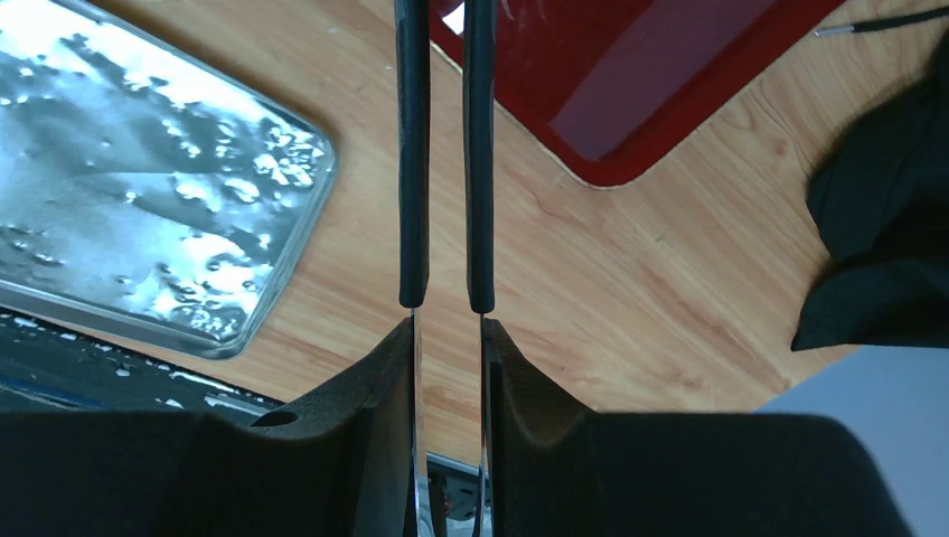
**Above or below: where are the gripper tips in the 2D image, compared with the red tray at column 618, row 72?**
Below.

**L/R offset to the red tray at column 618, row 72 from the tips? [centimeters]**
8.2 cm right.

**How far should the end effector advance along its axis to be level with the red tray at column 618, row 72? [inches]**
6.1 in.

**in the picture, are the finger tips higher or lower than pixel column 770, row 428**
Higher.

